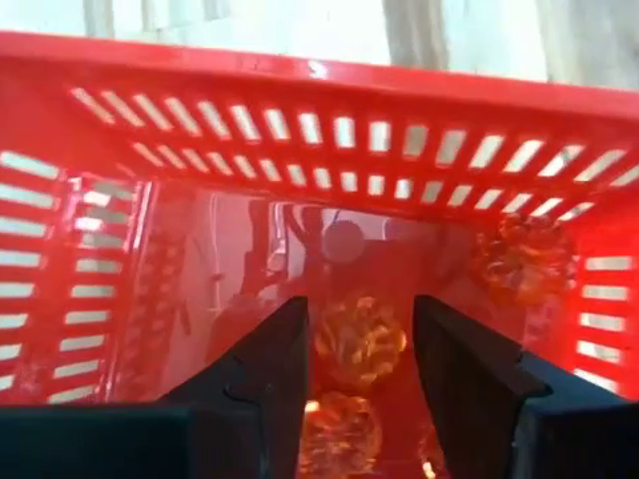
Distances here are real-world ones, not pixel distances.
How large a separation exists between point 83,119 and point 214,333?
0.217 feet

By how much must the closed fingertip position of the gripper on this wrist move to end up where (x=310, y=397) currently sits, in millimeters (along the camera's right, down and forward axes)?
(-15, 25, 10)

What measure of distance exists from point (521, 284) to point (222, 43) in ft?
0.376

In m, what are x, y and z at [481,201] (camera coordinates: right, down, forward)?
(0.041, -0.010, 0.108)

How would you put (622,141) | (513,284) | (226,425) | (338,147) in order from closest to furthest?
(226,425), (622,141), (338,147), (513,284)

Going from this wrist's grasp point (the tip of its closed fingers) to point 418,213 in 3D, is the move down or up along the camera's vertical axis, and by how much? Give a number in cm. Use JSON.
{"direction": "up", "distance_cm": 2.6}

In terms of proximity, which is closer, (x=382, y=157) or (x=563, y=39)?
(x=382, y=157)

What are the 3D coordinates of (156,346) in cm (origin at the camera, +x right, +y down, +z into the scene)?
(-4.8, 3.2, 12.9)

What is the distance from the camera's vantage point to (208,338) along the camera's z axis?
0.127 meters

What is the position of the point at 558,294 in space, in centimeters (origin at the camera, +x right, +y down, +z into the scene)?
(6.4, 1.5, 11.5)

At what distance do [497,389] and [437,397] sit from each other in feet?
0.089

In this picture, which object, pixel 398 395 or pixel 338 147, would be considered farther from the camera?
pixel 398 395

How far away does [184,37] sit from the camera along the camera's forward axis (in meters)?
0.139

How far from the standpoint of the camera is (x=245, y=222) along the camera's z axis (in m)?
0.129

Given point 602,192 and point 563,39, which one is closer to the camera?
point 602,192

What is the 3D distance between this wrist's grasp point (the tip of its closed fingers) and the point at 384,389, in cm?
2.6

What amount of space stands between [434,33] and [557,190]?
0.064m

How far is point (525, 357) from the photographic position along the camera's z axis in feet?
0.235

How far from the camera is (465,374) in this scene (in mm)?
76

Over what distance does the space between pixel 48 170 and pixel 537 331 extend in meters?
0.132

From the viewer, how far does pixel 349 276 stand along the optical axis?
0.123 m

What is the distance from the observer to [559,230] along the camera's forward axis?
113 mm

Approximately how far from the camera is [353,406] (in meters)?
0.117

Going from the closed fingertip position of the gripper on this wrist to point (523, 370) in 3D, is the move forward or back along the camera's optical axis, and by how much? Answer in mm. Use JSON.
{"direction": "back", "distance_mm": 42}

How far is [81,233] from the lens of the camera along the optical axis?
0.384 feet

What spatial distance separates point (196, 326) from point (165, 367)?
0.015 m

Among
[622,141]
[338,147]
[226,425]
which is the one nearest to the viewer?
[226,425]
